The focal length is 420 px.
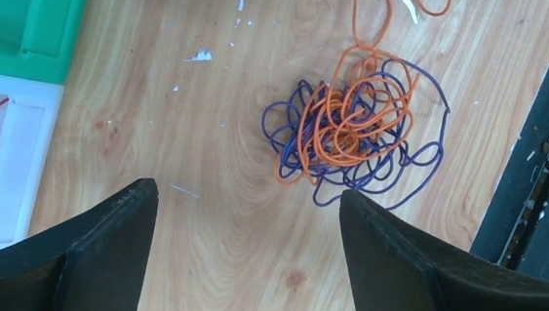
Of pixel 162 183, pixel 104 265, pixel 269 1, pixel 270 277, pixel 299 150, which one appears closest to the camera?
pixel 104 265

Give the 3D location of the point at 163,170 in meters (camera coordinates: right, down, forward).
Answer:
(-0.078, 0.010, 0.290)

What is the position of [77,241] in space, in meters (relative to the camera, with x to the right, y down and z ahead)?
(-0.042, 0.018, 0.088)

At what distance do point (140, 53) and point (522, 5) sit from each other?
0.255m

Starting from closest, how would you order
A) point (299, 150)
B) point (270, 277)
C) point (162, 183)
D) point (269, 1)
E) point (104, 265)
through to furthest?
1. point (104, 265)
2. point (299, 150)
3. point (269, 1)
4. point (162, 183)
5. point (270, 277)

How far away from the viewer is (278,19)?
27.4 centimetres

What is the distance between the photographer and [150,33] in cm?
27.0

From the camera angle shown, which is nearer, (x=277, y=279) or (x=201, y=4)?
(x=201, y=4)

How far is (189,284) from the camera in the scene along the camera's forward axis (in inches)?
12.17

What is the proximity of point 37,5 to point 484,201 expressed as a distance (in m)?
0.316

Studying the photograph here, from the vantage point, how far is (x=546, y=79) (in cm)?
30.0

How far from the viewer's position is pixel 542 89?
0.988 ft

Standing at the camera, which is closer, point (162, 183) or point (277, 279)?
point (162, 183)

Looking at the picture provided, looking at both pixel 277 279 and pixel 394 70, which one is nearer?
pixel 394 70

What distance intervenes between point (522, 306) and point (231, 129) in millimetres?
245

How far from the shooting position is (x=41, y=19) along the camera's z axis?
22.3 centimetres

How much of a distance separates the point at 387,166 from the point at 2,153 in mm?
247

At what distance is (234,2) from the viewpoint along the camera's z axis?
270 mm

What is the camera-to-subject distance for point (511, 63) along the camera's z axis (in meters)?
0.291

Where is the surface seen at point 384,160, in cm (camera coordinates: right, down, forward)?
(7.5, 0.3, 29.3)

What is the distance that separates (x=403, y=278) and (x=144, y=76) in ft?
0.760

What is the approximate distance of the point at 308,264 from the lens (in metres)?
0.312

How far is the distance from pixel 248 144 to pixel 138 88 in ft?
0.273
